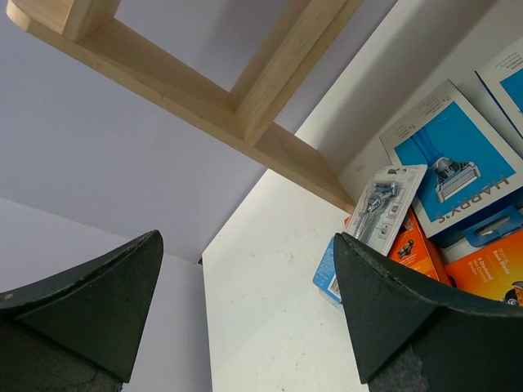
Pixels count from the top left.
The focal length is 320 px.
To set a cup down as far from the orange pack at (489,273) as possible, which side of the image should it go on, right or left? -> left
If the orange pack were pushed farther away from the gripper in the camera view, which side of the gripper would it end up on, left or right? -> right
